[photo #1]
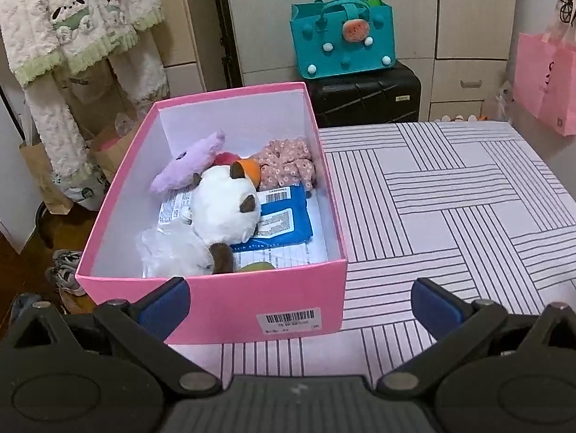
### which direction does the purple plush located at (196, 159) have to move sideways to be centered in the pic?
right

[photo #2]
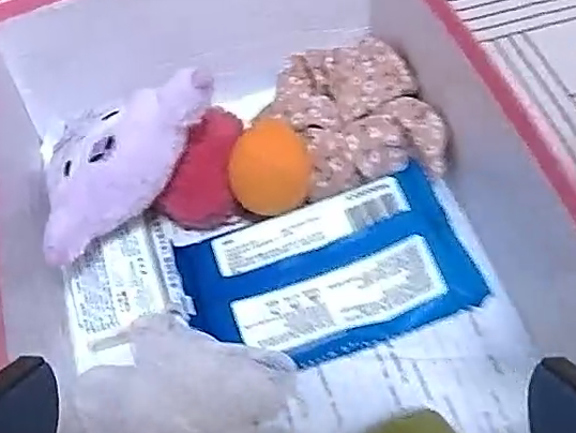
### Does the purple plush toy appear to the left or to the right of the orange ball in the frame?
left

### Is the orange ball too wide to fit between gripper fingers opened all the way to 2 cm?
Yes

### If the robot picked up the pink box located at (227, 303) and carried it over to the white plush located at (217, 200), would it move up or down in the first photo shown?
up

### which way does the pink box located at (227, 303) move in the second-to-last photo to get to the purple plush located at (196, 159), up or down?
up

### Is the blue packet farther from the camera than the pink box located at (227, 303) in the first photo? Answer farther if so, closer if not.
farther

